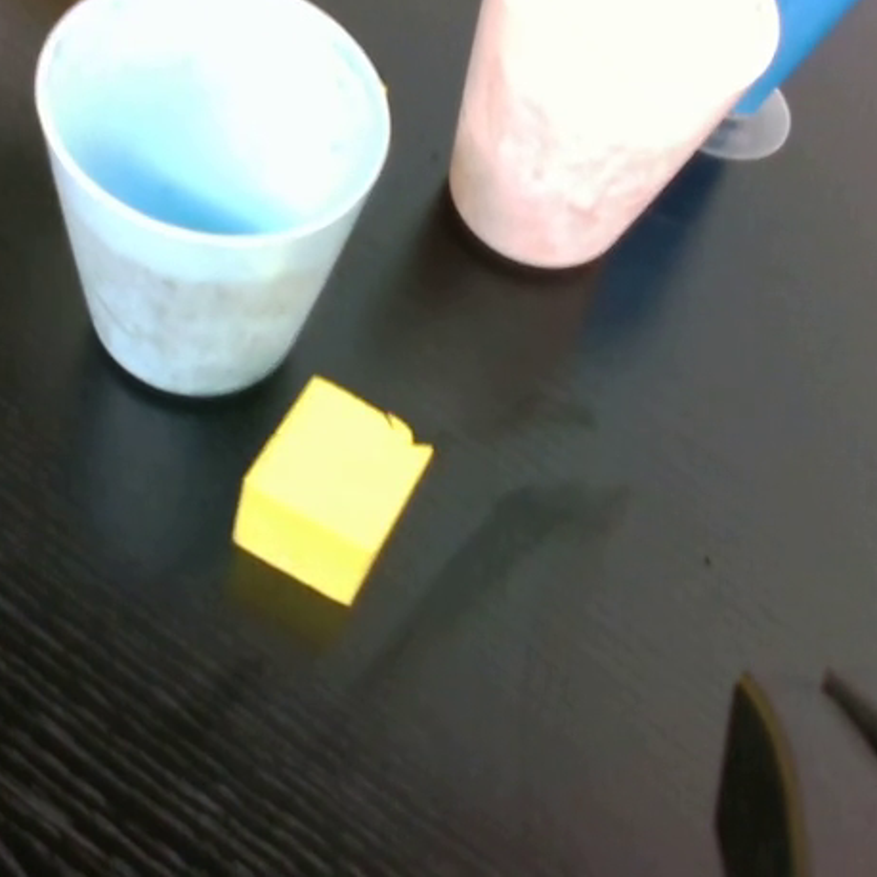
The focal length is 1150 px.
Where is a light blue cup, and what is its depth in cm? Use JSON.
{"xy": [214, 117], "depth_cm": 31.4}
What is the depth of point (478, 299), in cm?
37.6
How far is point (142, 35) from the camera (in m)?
0.281
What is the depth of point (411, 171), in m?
0.397
